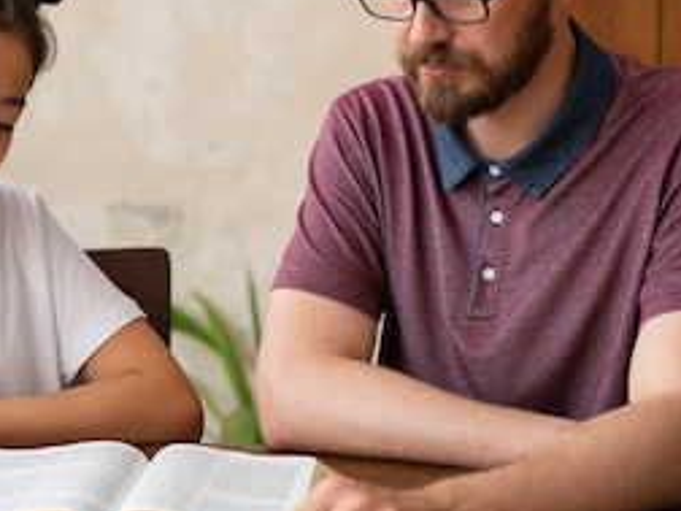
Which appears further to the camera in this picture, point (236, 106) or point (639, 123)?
point (236, 106)

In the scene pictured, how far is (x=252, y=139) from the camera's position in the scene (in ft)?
13.0

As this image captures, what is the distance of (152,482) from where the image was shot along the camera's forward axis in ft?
5.22

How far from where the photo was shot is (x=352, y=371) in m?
1.99

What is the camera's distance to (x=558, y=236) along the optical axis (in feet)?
6.92

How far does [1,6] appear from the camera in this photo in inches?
76.8

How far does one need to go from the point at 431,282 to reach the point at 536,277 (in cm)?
14

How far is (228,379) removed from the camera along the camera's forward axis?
4.05m

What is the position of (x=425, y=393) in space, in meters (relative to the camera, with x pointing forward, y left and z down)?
(1.92, -0.09, 0.15)

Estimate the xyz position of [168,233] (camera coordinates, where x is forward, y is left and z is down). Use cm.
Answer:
(398, 41, -5)

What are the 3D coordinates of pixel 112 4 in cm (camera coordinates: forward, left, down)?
(389, 53, -59)

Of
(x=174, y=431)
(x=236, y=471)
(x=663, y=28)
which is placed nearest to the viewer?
(x=236, y=471)

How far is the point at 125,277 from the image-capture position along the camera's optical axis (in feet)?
7.50

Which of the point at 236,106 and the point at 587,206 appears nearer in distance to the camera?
the point at 587,206

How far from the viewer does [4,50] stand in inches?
76.2

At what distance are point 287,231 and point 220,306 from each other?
0.24 metres

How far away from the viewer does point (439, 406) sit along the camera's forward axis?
6.22 feet

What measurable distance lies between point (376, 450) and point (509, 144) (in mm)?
461

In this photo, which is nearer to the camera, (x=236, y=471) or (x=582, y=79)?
(x=236, y=471)

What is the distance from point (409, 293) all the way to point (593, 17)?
1.34 meters

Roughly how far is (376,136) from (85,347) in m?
0.48

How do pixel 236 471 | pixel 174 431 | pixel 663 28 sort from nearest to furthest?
pixel 236 471
pixel 174 431
pixel 663 28

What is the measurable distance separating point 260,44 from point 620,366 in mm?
2009
